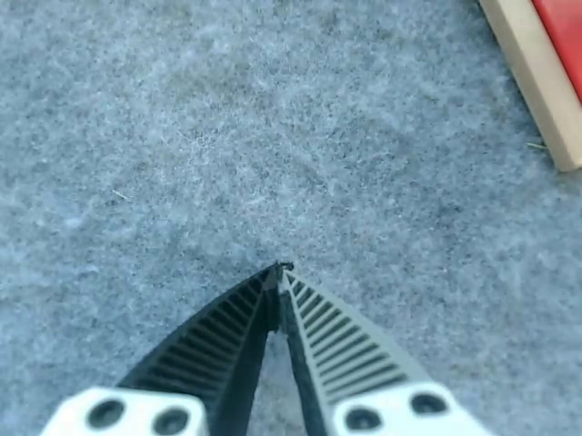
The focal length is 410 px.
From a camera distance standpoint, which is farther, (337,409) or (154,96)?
(154,96)

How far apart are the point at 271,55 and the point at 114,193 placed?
7.0cm

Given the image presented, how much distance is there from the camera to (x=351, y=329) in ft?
0.31

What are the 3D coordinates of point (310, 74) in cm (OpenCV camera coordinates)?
(0.7, -4.9, 13.8)

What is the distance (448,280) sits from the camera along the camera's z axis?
0.13 m

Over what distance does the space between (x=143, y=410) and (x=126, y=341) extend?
0.219 feet

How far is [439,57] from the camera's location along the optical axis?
136 mm

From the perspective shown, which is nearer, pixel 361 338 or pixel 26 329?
pixel 361 338

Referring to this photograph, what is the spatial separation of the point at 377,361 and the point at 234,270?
6.2cm

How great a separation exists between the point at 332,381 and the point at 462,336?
6.4cm

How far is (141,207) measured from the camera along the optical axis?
0.14m

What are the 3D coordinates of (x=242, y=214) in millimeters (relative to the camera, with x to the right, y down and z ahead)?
(-16, -1, 134)

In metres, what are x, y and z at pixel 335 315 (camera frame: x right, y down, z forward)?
(0.011, 0.023, 0.099)

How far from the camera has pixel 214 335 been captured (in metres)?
0.10

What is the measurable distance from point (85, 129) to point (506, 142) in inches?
5.49

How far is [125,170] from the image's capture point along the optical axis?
0.452ft

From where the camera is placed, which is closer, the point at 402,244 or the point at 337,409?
the point at 337,409

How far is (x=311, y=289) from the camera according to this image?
0.11m

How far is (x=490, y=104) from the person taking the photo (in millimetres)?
134

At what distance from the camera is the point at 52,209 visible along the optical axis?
0.14 m

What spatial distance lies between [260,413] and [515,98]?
0.422 ft
